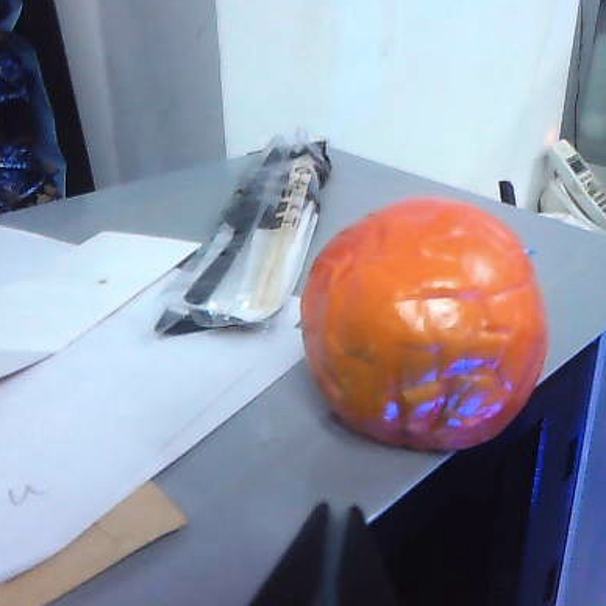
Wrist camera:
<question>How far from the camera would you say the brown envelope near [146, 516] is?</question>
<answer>Looks like 7.5 inches.</answer>
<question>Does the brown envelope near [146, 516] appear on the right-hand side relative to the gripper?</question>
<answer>no</answer>
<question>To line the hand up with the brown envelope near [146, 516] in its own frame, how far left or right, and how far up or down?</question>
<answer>It's 2.4 inches left and 3.1 inches down in the gripper's frame.</answer>
